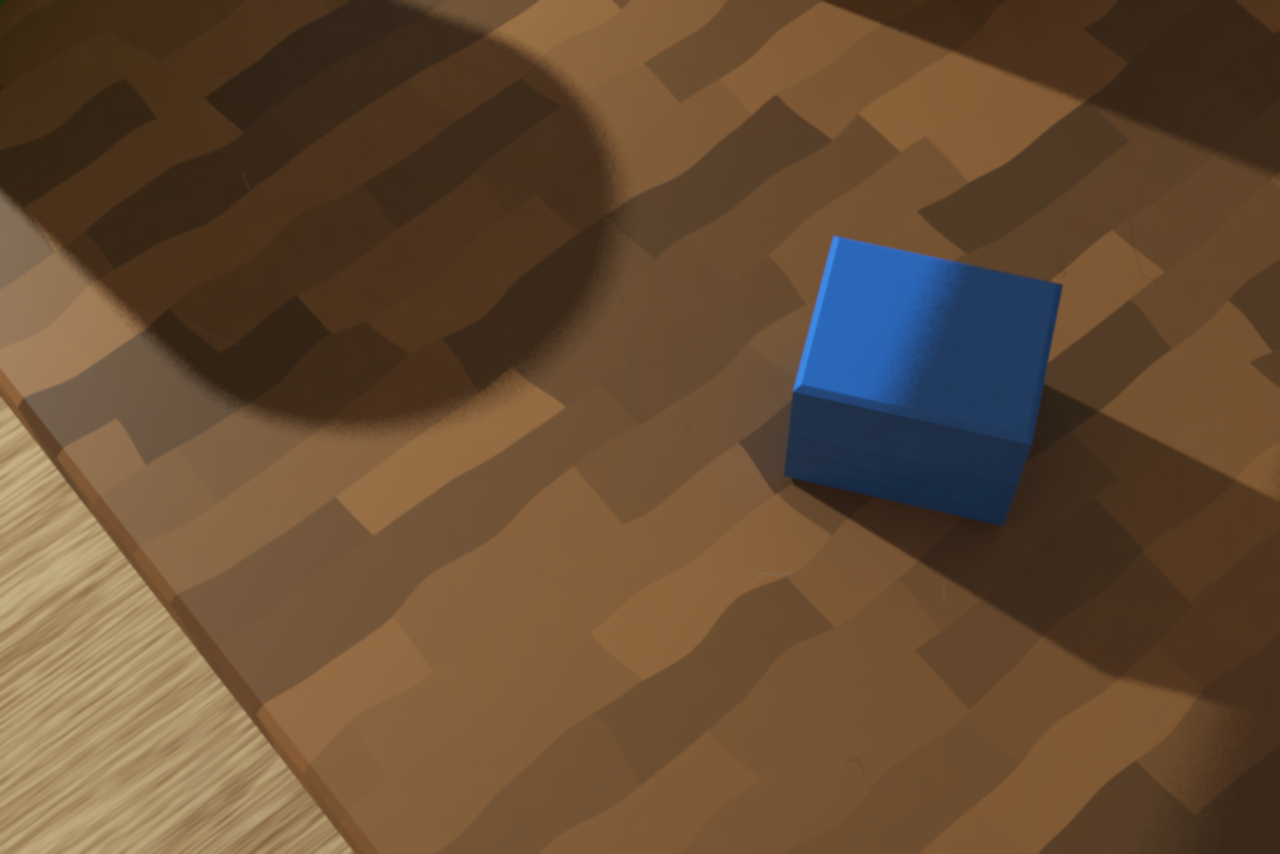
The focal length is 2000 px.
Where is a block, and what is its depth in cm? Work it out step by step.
Location: (921, 380)
Opposite edges: (894, 500), (946, 260)
Size in the image = √((946 − 894)² + (500 − 260)²) = 246 px
Real size ≈ 4.8 cm
Depth = focal length × real size / size in the image = 2000 × 4.8 / 246 = 39.0 cm
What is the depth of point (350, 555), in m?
0.387
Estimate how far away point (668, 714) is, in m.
0.371
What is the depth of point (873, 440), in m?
0.369
